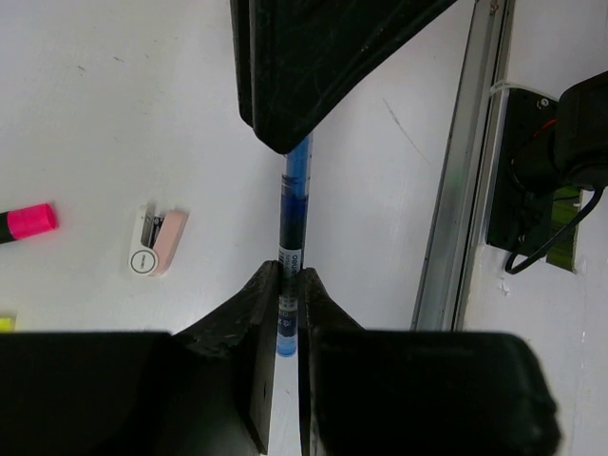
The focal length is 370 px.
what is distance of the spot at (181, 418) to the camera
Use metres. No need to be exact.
Around 0.04 metres
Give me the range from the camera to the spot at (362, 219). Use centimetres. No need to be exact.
Around 40 centimetres
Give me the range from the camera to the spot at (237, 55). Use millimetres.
Around 108 millimetres
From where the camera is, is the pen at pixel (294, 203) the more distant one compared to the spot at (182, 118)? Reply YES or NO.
NO
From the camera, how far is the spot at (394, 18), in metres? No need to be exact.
Around 0.09 metres
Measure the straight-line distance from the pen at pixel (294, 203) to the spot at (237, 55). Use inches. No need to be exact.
Around 2 inches
